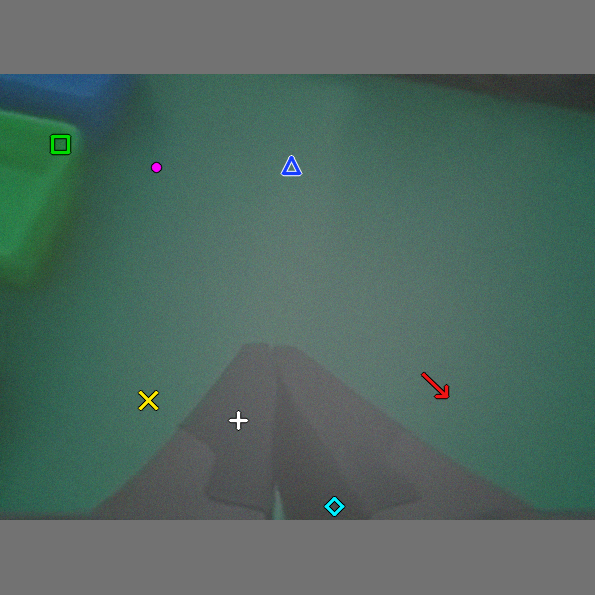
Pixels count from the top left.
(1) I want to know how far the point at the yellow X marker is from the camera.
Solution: 43.6 centimeters
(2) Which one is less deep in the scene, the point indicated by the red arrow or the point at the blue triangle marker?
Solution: The point indicated by the red arrow
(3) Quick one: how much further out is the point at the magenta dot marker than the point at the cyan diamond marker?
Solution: 45.7 centimeters
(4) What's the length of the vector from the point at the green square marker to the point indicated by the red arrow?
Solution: 32.4 centimeters
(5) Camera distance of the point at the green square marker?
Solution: 46.7 centimeters
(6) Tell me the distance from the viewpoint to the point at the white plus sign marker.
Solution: 7.7 centimeters
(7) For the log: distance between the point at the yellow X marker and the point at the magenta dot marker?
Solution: 19.9 centimeters
